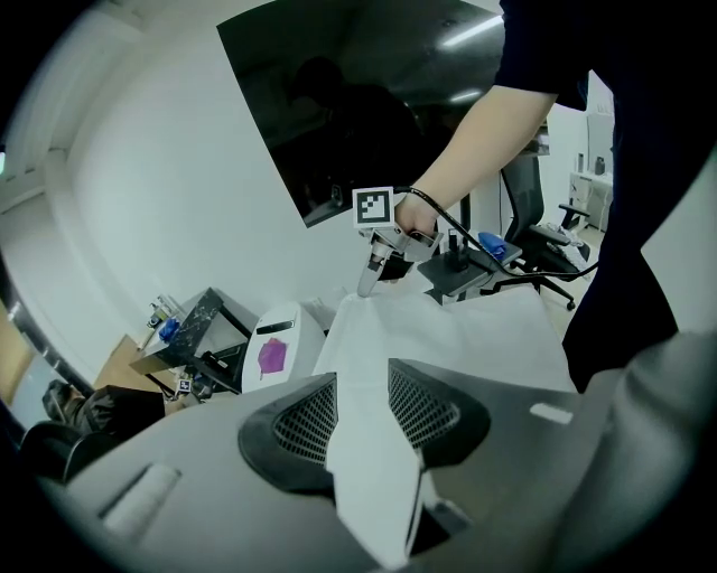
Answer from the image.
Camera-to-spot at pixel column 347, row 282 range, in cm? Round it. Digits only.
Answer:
111
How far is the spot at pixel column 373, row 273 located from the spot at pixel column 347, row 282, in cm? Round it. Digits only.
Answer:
83
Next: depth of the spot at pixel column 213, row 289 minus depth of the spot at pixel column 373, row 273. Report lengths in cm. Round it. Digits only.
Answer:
65
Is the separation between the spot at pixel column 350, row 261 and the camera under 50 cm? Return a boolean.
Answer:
False
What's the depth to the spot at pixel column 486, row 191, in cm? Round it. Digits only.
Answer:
91
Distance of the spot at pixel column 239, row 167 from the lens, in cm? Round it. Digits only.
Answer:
62
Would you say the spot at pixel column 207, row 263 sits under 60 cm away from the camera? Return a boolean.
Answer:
False
